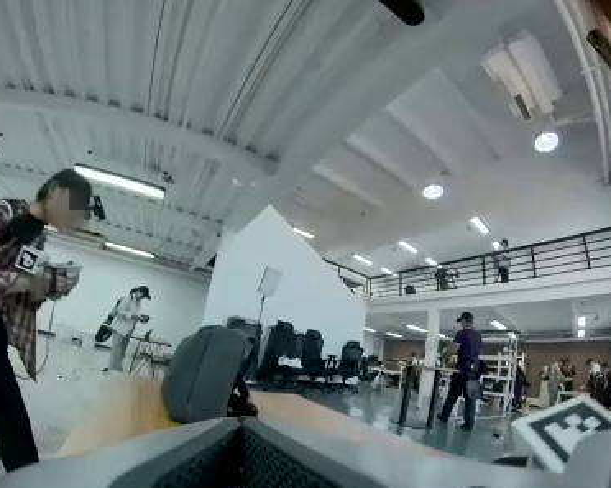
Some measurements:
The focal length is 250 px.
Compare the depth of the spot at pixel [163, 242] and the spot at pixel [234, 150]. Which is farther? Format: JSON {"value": "spot at pixel [163, 242]"}
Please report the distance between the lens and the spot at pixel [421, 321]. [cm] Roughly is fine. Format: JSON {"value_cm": 575}
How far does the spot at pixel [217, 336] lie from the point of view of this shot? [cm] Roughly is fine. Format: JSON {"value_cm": 60}
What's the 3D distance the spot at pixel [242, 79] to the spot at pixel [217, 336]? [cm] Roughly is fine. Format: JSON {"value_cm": 211}
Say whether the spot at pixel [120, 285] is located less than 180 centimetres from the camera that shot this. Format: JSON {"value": false}
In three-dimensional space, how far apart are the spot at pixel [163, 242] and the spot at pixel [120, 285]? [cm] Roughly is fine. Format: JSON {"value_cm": 133}
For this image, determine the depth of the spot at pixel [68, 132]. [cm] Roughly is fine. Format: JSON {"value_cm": 207}
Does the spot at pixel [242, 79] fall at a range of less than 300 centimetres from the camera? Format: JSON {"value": true}
